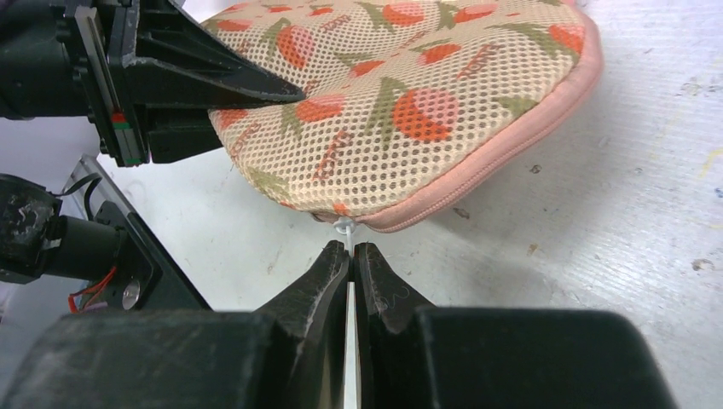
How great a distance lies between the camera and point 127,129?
17.8cm

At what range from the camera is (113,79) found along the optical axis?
158 millimetres

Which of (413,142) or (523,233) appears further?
(523,233)

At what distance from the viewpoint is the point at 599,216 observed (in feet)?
0.56

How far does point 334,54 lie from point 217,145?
8.1 cm

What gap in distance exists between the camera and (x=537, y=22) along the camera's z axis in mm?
152

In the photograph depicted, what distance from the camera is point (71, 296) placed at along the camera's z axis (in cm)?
38.2

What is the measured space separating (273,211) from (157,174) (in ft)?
0.76

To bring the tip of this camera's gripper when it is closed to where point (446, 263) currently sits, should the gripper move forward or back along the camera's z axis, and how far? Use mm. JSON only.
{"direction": "forward", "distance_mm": 55}

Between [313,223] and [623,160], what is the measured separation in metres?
0.19

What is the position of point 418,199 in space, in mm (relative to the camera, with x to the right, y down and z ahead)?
(19, -1, 121)

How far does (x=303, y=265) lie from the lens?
26.5cm

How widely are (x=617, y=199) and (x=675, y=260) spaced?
0.03m

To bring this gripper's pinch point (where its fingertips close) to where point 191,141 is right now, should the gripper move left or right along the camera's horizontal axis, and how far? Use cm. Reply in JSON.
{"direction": "left", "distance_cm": 8.5}

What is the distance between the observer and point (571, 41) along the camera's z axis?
5.44 inches

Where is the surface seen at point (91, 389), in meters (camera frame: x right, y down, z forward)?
(-0.022, 0.015, 0.029)

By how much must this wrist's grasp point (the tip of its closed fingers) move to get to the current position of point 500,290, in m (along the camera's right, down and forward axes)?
(0.074, 0.025, 0.034)

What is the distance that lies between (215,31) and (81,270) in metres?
0.31

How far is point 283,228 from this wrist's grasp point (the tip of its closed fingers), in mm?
150

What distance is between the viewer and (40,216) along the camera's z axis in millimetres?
341

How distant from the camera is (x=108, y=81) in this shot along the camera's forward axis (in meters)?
0.16

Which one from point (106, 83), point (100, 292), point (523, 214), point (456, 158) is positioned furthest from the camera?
point (100, 292)

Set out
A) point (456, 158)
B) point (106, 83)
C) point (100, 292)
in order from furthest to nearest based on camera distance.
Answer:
point (100, 292)
point (106, 83)
point (456, 158)

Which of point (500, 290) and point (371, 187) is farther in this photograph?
point (500, 290)

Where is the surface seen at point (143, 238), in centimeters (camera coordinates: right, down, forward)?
(-23.5, 3.7, 40.2)

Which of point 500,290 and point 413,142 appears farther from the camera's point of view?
point 500,290

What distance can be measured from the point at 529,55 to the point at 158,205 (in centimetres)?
41.1
